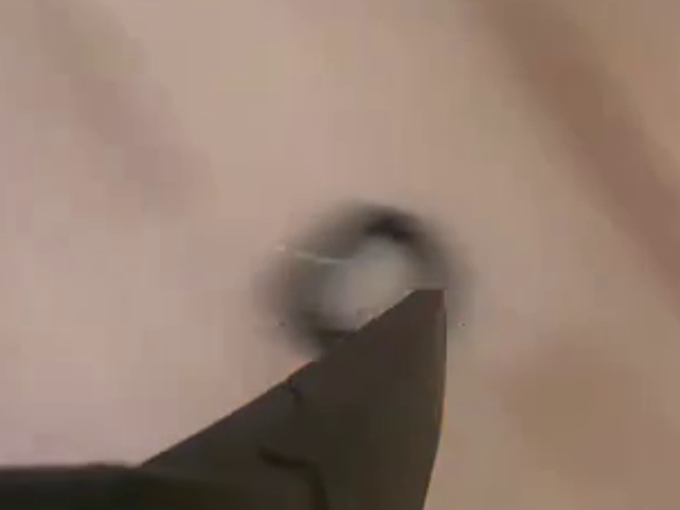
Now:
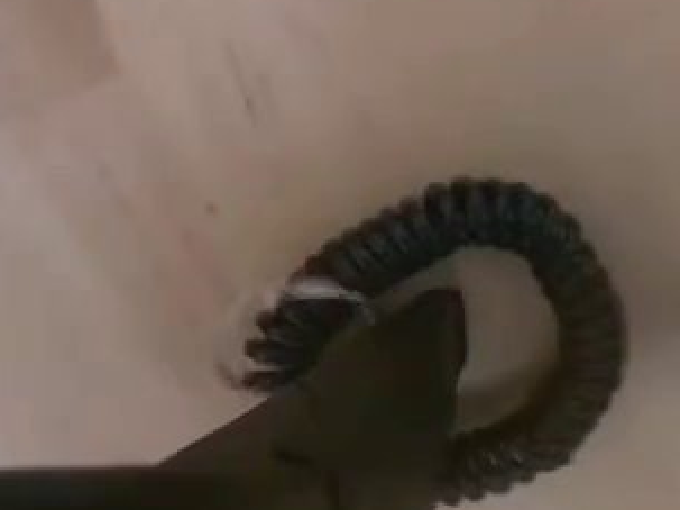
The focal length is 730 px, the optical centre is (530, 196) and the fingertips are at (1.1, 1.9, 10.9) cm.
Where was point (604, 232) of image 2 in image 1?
[438, 213]
